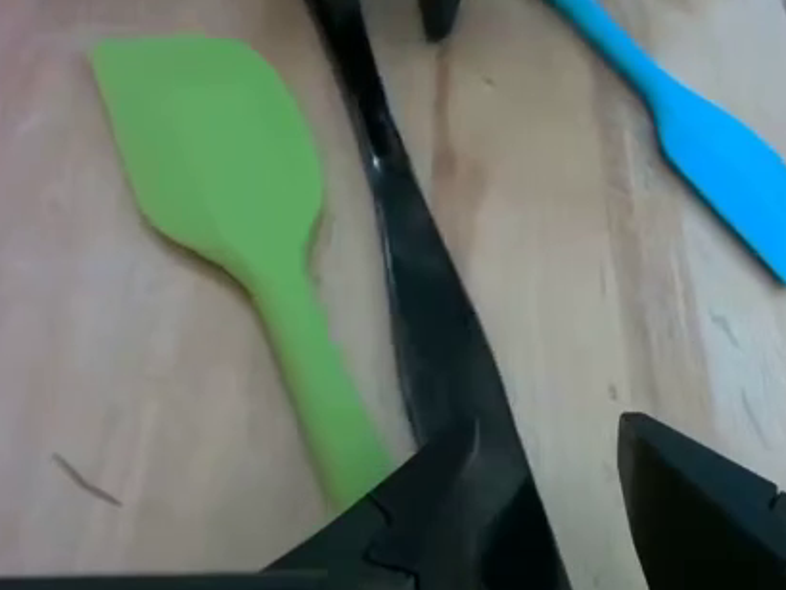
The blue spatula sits 11.8 cm from the gripper's fingertips.
